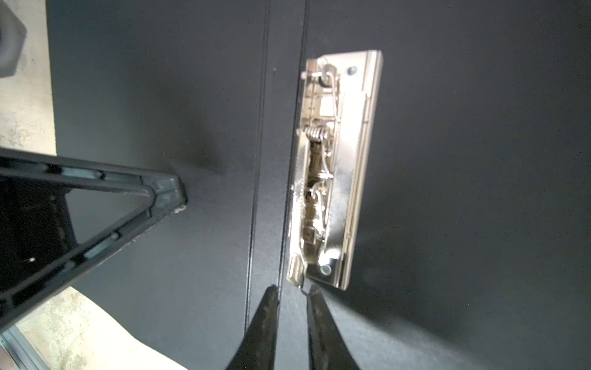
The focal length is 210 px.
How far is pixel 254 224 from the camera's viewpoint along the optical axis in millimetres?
120

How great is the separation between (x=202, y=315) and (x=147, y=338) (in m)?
0.08

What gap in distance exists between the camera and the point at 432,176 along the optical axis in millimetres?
81

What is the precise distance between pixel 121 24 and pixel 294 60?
0.436 feet

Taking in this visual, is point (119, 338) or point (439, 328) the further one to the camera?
point (119, 338)

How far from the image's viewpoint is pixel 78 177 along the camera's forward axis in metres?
0.09

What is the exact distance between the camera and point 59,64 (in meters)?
0.18

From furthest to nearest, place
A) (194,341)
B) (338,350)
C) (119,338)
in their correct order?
(119,338) > (194,341) > (338,350)

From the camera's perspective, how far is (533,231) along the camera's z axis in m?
0.07

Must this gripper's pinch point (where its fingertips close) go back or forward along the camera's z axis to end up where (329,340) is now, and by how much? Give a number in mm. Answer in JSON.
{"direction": "back", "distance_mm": 30}

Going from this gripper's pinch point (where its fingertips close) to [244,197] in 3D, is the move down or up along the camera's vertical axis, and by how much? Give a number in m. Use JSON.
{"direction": "up", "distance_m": 0.042}

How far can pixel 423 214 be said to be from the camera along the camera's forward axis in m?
0.08

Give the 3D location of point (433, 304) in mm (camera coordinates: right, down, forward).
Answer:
(59, 48, 87)

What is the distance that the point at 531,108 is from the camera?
0.07 metres

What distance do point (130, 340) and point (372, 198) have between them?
0.813ft

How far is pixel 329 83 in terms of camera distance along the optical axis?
0.09m

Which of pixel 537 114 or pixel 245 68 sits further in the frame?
pixel 245 68

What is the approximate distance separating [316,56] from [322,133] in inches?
1.25

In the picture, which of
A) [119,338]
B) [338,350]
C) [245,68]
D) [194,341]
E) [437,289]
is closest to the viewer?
[338,350]

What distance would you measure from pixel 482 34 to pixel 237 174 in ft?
0.38

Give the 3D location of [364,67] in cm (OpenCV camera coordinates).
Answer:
(2.9, -4.4, 8.4)

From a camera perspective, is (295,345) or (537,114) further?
(295,345)

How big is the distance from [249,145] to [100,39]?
5.76 inches

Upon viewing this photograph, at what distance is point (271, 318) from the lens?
2.96 inches

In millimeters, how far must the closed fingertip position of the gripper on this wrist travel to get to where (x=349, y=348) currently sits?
41

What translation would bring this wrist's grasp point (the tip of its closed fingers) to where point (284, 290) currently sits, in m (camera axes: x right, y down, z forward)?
(-0.004, 0.006, 0.023)

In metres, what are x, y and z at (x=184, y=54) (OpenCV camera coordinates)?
(-0.063, -0.069, 0.120)
